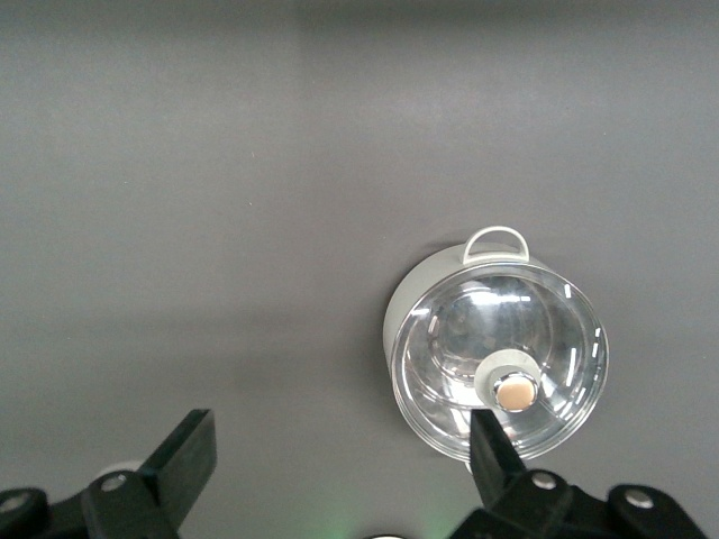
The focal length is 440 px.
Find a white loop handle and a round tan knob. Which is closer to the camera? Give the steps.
White loop handle: pixel (522, 257), depth ≈ 46.7 cm
Round tan knob: pixel (515, 390), depth ≈ 42.2 cm
Compare the depths: 42.2 < 46.7
Closer to the camera: round tan knob
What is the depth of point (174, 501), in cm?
12.1
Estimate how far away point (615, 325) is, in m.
0.61
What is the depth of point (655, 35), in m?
0.53
